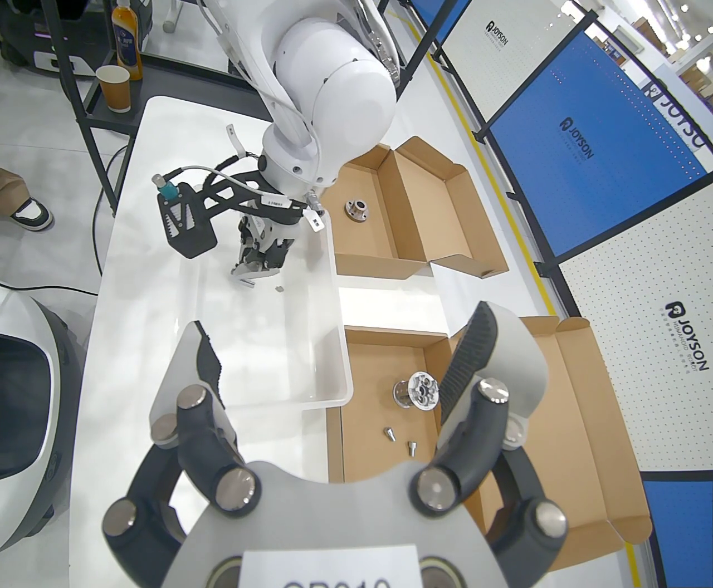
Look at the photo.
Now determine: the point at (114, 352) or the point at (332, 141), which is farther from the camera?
the point at (114, 352)
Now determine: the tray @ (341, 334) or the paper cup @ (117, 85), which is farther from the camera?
the paper cup
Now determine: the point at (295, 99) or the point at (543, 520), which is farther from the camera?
the point at (295, 99)
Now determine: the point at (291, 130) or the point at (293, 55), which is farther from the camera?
the point at (291, 130)
